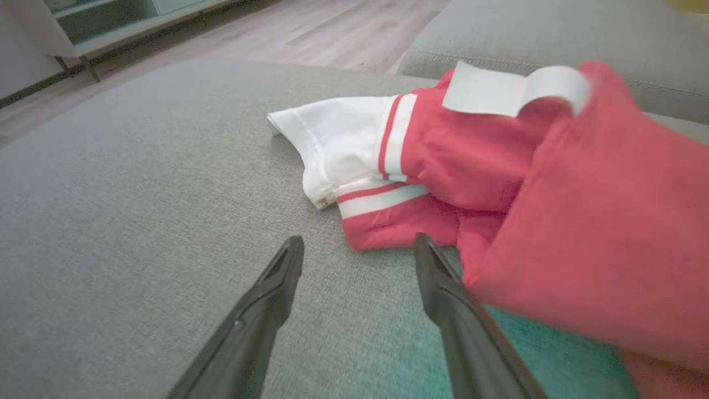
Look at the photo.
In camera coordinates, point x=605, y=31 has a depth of 43.7 cm.
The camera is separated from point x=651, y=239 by 7.9 cm.
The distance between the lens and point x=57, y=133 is 29.4 cm.
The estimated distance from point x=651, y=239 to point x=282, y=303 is 11.4 cm.
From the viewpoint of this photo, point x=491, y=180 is 12.0 cm away.
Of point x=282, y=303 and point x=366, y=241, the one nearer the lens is point x=282, y=303.
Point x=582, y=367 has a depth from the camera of 10.7 cm.
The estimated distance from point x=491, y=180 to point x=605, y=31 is 57.5 cm.
